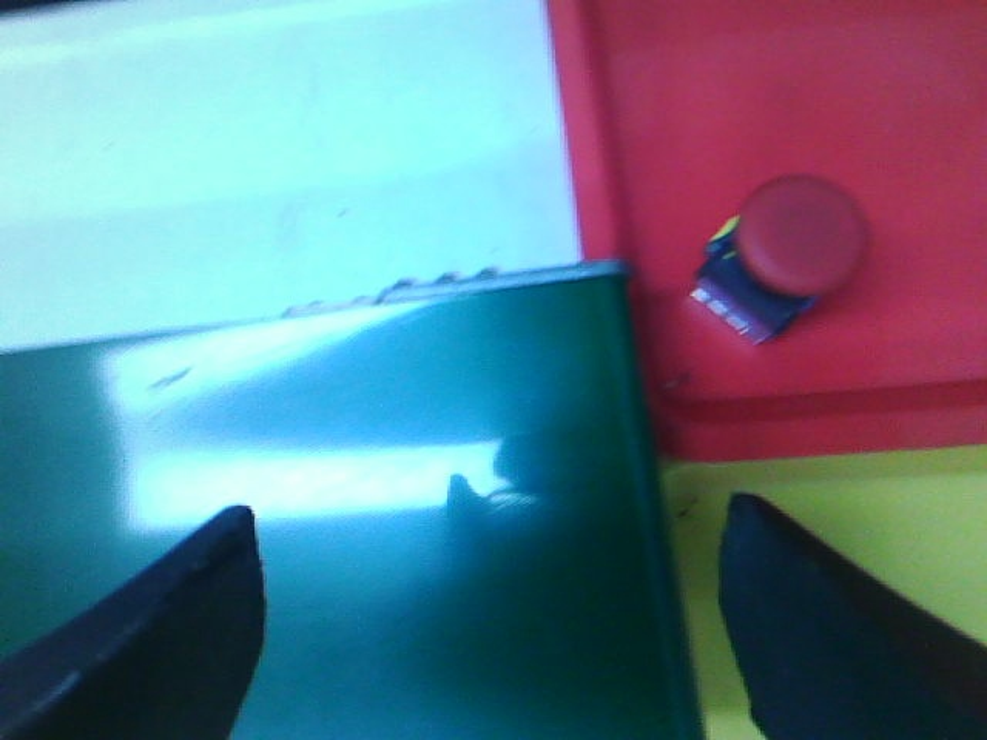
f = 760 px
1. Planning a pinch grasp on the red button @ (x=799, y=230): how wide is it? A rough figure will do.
About 4 cm.
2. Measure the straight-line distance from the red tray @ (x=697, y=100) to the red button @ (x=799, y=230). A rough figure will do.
Around 12 cm, point to point.
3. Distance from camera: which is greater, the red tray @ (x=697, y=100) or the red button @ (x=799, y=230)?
The red tray, it's more distant.
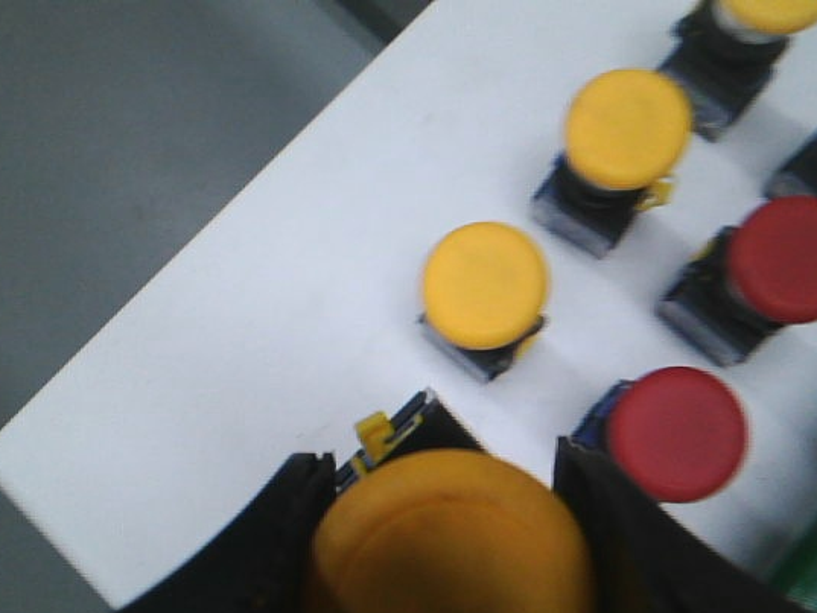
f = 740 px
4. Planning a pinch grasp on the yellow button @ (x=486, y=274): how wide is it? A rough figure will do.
About 4 cm.
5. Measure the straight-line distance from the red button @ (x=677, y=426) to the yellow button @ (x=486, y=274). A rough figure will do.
Around 7 cm, point to point.
